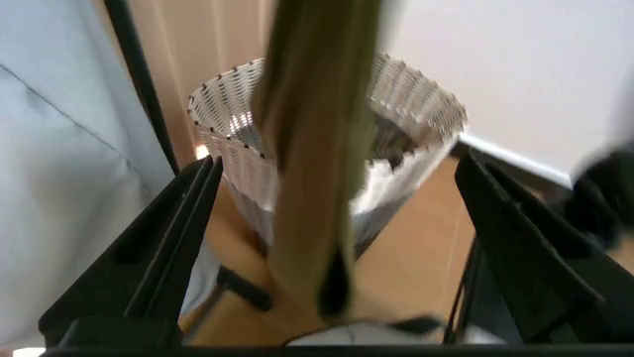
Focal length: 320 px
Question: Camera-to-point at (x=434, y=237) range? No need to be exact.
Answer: 1.05 meters.

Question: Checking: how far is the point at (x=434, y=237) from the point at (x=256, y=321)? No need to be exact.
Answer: 0.61 meters.

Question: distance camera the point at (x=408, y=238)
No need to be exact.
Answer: 1.03 meters.

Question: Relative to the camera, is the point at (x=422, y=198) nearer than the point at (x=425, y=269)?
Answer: No.

